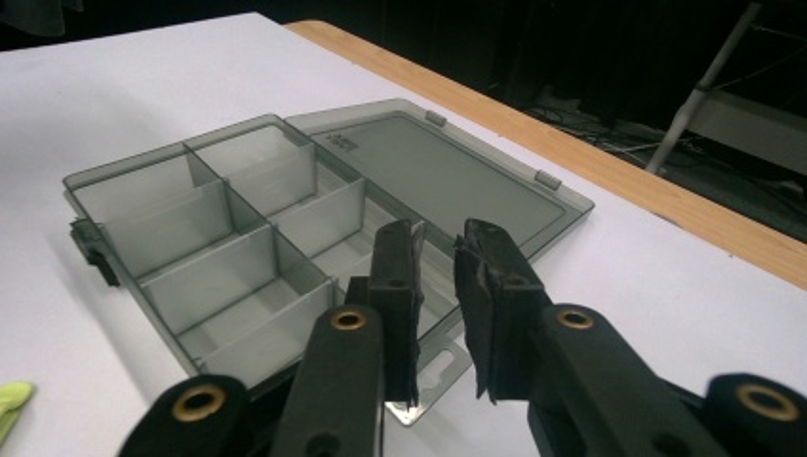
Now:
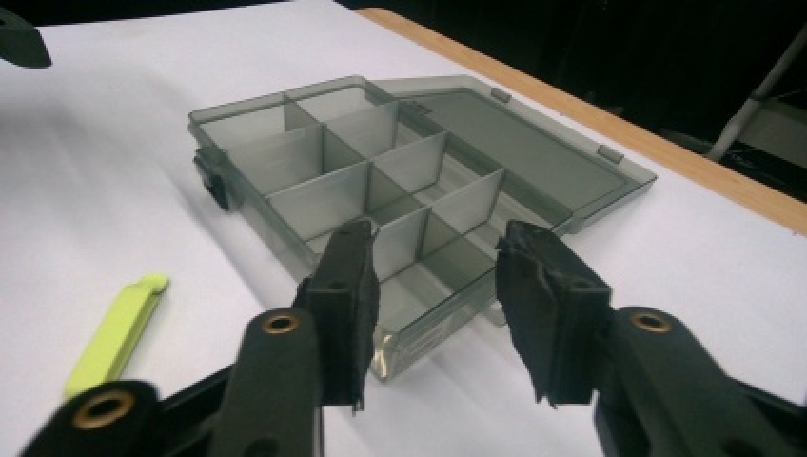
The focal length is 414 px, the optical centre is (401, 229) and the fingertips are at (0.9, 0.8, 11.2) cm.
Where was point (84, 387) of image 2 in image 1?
out of view
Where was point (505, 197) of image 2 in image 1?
[429, 249]
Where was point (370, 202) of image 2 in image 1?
[281, 265]
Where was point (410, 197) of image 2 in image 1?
[311, 264]
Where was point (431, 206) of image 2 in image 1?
[337, 277]
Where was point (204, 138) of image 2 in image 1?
[79, 208]
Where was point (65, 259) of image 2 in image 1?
out of view
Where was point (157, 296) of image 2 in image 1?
[15, 413]
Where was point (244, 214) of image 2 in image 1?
[133, 291]
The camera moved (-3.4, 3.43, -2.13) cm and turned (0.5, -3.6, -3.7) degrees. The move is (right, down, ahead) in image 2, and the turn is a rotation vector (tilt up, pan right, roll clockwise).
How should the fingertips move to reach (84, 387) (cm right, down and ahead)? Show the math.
Match in image 1: out of view, so can't triangulate
Depth by eye ≈ 15.8 cm
Right of the camera = (x - centre x) · depth / focal length = (84 - 401) · 15.8 / 414 = -12.1 cm
Down from the camera = (y - centre y) · depth / focal length = (387 - 229) · 15.8 / 414 = 6.0 cm
Offset = (right, down, depth) - fingertips = (-12.1, 6.0, 15.8) - (0.9, 0.8, 11.2) = (-13.0, 5.2, 4.6) cm
If I closed now, would that point be between the fingertips? no
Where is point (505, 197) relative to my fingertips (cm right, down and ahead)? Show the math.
Match in image 1: (429, 249)
Lens distortion: small
Without the rotation = (429, 249) rotated by (-0.5, 3.6, 3.7) degrees = (454, 255)
Disparity in y = 255 - 197 = 58 px
Pixels from centre = 255 - 229 = 26 px
Depth = (focal length · move down - pixels from centre · move ahead) / disparity = (414 · 3.43 - 26 · (-2.13)) / 58 = (1420.02 - (-55.38)) / 58 = 1475.4 / 58 = 25.4 cm
Right of the camera = (x - centre x) · depth / focal length = (505 - 401) · 25.4 / 414 = 6.4 cm
Down from the camera = (y - centre y) · depth / focal length = (197 - 229) · 25.4 / 414 = -2.0 cm
Offset = (right, down, depth) - fingertips = (6.4, -2.0, 25.4) - (0.9, 0.8, 11.2) = (5.5, -2.8, 14.2) cm
If I closed now, would that point be between the fingertips? no
